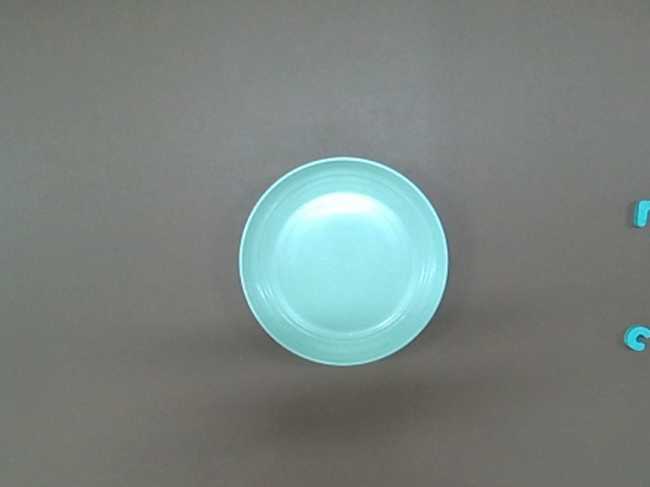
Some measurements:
Query: Edge to edge, how wide is the pale mint-green round plate?
Result: About 7.7 inches
Query: What depth does the camera see the pale mint-green round plate at?
Result: About 20.5 inches
